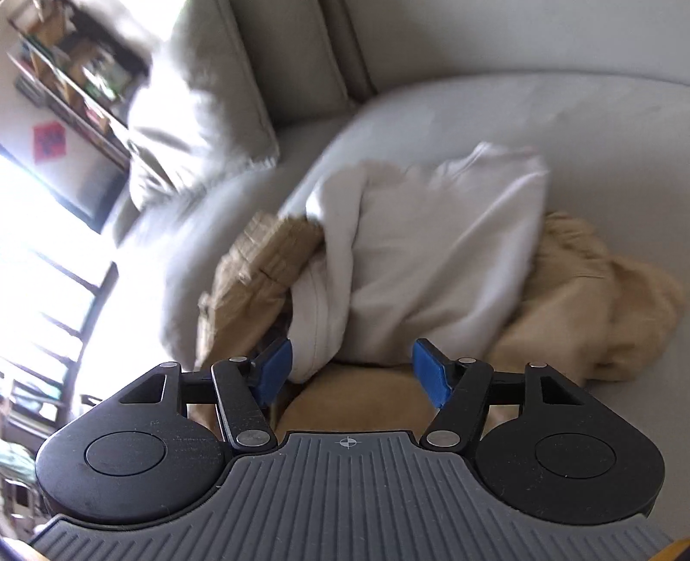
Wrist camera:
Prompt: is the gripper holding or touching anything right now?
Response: it doesn't look like it's holding anything, its blue-tipped fingers are open in front of some clothes.

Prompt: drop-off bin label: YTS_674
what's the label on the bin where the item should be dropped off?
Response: the drop-off bin label is YTS_674.

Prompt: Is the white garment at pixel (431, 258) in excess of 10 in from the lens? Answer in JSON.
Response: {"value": false}

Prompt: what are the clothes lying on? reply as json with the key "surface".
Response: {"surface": "grey sofa"}

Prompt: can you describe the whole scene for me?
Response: a black gripper with two blue-tipped fingers is pointed at a sofa where a pale garment and some tan clothing lie in a crumpled pile. there's a cushion towards the upper left, and behind it are some shelves and a bright area. the view is tilted, so the background looks slanted.

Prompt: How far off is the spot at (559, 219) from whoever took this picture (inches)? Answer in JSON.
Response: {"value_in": 7.5}

